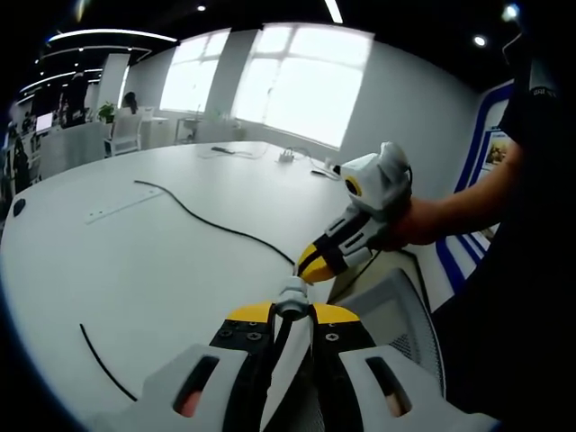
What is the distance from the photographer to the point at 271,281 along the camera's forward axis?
0.371 m

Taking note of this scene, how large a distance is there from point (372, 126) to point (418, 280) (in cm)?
202.6

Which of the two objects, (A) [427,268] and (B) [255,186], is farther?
(A) [427,268]

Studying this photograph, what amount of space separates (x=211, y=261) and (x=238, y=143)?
1514 millimetres

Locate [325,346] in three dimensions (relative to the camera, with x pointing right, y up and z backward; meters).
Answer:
(0.014, -0.054, -0.067)

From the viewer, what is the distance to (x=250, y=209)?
60.7 cm

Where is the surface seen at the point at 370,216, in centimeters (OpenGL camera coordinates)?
(10.3, 0.2, -23.3)

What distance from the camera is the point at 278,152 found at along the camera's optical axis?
1.714 metres

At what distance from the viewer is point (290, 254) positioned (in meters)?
0.466

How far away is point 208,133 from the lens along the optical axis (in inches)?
58.69

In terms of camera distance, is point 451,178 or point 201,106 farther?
point 201,106

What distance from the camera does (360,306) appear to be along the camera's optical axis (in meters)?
0.281

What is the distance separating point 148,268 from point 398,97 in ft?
8.952

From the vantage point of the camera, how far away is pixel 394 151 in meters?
0.172

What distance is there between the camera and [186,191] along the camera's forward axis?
0.584 m

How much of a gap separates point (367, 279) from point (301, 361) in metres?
1.707

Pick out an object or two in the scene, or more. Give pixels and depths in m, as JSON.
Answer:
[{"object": "gland", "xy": [292, 296], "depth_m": 0.115}]

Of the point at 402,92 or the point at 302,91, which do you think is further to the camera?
the point at 302,91
